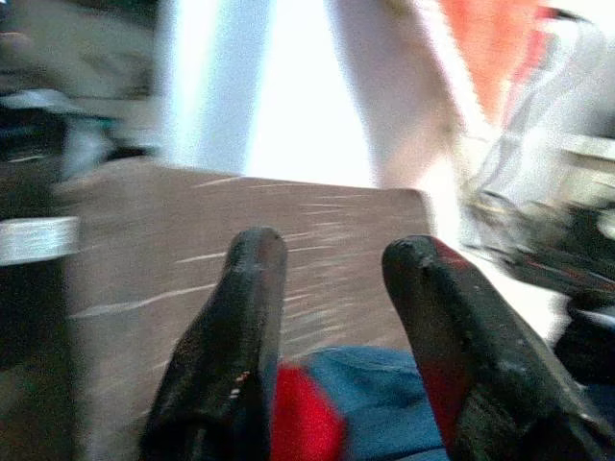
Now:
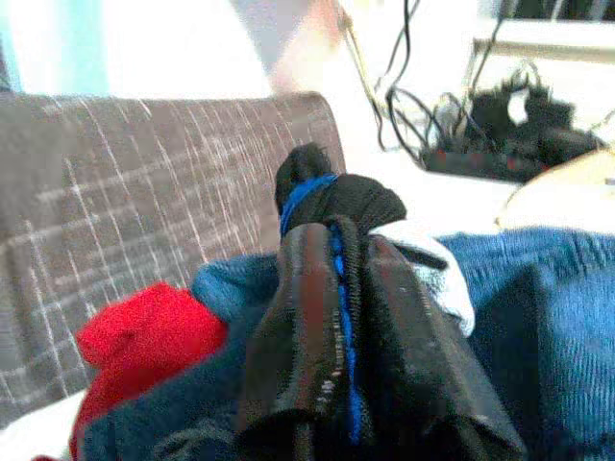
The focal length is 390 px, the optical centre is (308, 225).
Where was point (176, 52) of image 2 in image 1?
[305, 145]
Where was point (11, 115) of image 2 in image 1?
[182, 189]
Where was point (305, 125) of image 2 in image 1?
[404, 219]
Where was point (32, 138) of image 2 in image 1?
[194, 209]
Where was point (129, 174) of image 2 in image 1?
hidden
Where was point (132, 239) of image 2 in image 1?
hidden
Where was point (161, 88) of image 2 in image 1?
[287, 174]
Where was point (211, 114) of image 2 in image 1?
[329, 202]
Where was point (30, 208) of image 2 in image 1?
[181, 268]
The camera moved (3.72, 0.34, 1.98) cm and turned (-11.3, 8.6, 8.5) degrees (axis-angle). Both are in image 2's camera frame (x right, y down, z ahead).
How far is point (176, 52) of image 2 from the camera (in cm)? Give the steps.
Same point in image 1: (305, 145)
Lens distortion: small
With the camera's turn undone = (305, 145) rotated by (11.3, -8.6, -8.5) degrees = (225, 65)
Shift in x = 225 - 176 = 49 px
Pixels from centre = 225 - 308 = -83 px
Depth = (focal length * move right - pixels from centre * move ahead) / shift = (390 * 3.72 - (-83) * 1.98) / 49 = (1450.8 - (-164.34)) / 49 = 1615.14 / 49 = 33.0 cm
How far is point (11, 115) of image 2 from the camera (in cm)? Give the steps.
Same point in image 1: (182, 189)
Lens distortion: small
With the camera's turn undone = (182, 189) rotated by (11.3, -8.6, -8.5) degrees = (97, 130)
Shift in x = 97 - 11 = 86 px
Pixels from centre = 97 - 308 = -211 px
Depth = (focal length * move right - pixels from centre * move ahead) / shift = (390 * 3.72 - (-211) * 1.98) / 86 = (1450.8 - (-417.78)) / 86 = 1868.58 / 86 = 21.7 cm
